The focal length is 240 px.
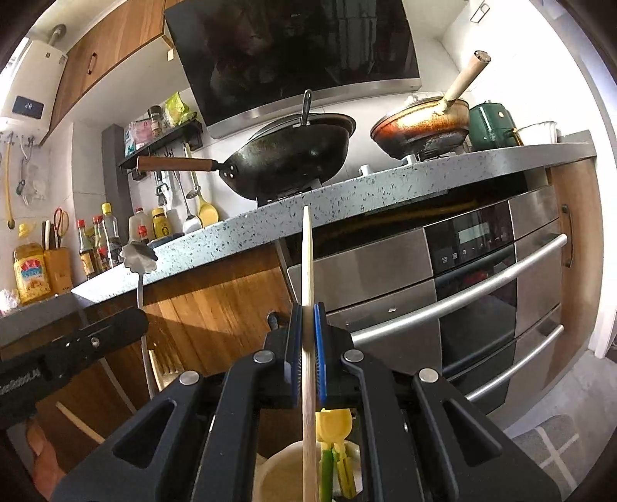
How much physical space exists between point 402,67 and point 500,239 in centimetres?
81.8

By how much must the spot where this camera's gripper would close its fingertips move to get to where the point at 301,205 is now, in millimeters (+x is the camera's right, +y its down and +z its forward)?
(-5, -93, 147)

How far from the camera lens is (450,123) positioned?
43.9 cm

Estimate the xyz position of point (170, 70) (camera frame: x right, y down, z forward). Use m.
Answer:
(-0.553, -0.745, 0.633)

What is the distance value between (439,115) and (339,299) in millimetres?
490

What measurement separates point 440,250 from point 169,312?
0.43m

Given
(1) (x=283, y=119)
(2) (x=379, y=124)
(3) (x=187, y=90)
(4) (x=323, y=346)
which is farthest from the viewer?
(3) (x=187, y=90)

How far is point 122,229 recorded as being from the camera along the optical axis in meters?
0.78

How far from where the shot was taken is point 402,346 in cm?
32.7

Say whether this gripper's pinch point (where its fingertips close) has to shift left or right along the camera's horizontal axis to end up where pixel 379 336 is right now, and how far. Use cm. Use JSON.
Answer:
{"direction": "right", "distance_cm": 9.3}

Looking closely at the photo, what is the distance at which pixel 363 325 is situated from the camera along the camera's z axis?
32.2 centimetres

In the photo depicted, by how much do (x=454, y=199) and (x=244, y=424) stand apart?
1.563 feet

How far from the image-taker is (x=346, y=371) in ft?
0.25

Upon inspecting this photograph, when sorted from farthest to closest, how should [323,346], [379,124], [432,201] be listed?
[379,124] > [432,201] > [323,346]

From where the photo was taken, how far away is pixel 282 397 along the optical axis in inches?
2.55

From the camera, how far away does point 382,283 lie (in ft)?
1.03

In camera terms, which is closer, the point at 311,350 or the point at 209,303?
the point at 311,350

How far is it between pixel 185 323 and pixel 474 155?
51.0 centimetres

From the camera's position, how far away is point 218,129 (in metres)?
0.78

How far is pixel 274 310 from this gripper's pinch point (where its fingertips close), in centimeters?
20.3

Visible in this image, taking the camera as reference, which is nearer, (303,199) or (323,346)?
(323,346)

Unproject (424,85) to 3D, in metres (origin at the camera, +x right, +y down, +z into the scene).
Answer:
(0.546, -0.765, 0.783)

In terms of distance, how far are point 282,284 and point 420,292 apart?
20.0 cm

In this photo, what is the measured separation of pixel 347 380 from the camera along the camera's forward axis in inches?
2.83

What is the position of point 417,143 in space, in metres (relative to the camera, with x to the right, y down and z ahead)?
(0.282, -0.278, 0.506)

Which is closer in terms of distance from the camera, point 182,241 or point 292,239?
point 182,241

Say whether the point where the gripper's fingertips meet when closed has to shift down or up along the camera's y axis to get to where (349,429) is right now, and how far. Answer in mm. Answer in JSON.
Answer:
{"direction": "down", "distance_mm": 76}
